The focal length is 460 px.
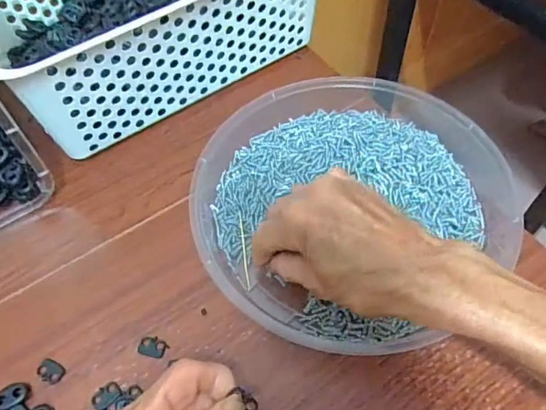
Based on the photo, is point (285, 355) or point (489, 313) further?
point (285, 355)

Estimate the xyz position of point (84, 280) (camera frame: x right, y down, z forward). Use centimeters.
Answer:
(-14.7, 5.9, 36.0)

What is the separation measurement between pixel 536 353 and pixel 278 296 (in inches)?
6.73

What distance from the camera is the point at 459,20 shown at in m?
1.050

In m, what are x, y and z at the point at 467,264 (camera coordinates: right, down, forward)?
(0.103, 0.031, 0.245)

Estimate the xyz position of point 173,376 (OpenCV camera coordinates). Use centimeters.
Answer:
(-5.4, 9.4, 25.3)

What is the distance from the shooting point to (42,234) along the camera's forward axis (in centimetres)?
38.3

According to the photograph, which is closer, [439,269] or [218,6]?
[439,269]

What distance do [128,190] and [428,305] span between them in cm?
27.9

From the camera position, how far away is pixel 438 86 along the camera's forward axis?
3.959ft

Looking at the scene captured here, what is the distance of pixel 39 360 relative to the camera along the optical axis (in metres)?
0.324

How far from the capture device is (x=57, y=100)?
36.0 centimetres

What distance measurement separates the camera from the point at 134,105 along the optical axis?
16.19 inches

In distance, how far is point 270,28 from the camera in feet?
1.460

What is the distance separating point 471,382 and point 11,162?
391mm

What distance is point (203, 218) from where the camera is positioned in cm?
36.1

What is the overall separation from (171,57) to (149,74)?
0.024 meters

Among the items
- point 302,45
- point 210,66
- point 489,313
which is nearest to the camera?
point 489,313

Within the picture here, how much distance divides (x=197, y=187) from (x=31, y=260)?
0.146 m

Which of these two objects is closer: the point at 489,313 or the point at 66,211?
the point at 489,313

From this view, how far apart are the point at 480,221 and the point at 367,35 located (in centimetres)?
64.6

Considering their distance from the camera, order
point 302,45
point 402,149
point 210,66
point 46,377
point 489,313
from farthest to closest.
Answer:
1. point 302,45
2. point 210,66
3. point 402,149
4. point 46,377
5. point 489,313

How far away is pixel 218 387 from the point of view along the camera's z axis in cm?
26.5
